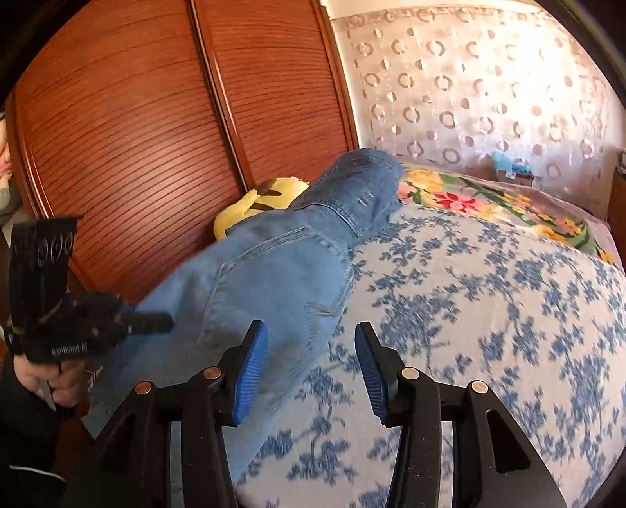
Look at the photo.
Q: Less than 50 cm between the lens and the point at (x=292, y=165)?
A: no
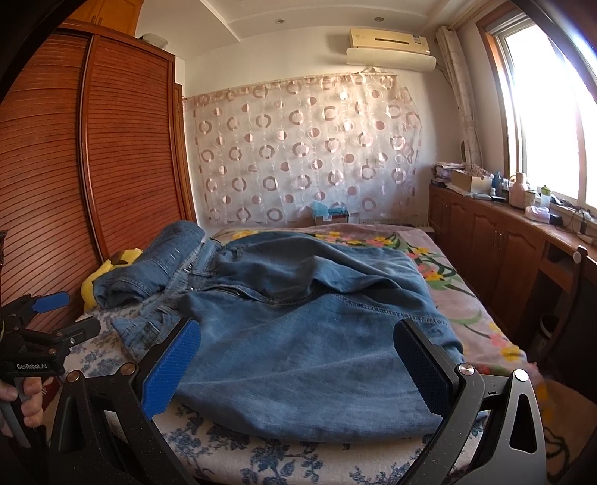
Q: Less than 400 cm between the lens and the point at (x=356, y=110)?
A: yes
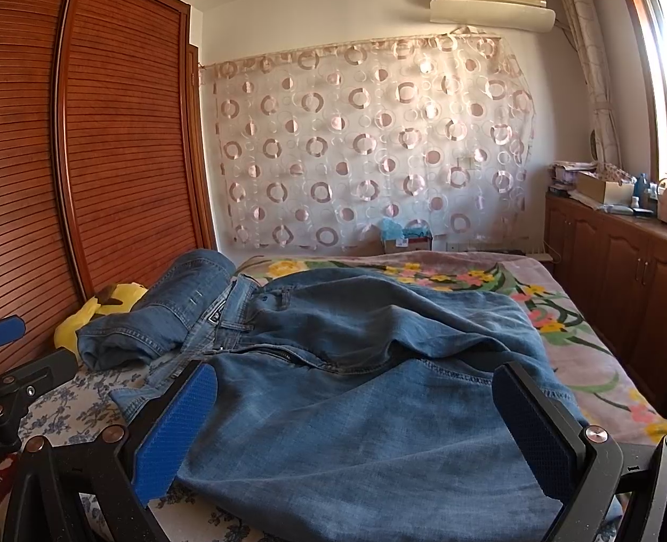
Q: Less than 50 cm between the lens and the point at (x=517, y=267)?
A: no
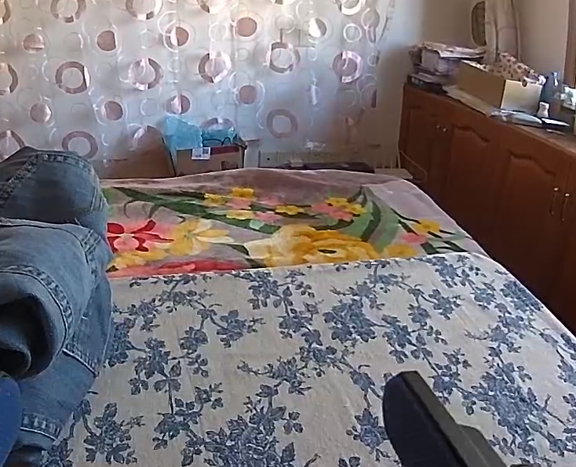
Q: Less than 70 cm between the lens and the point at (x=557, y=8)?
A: no
